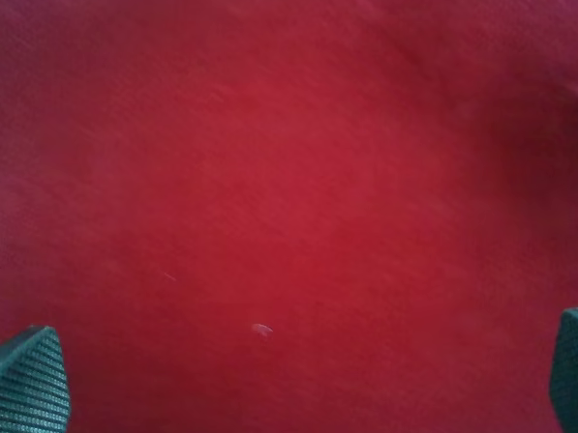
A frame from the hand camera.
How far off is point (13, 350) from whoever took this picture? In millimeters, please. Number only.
105

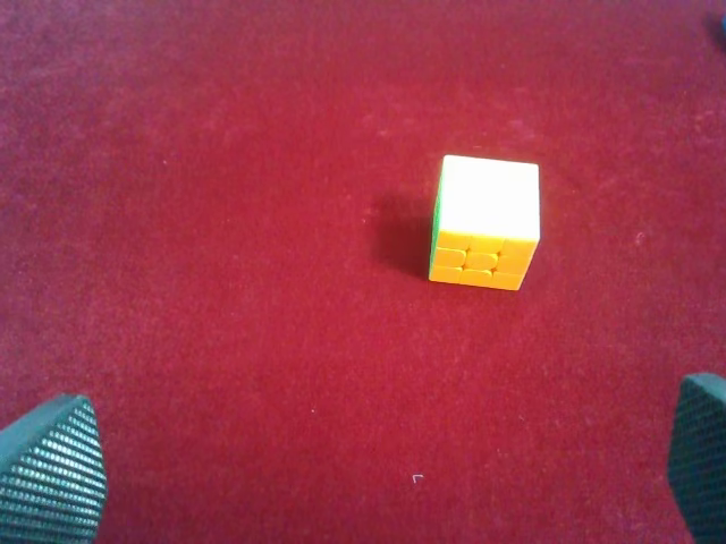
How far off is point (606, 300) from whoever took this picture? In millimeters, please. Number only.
425

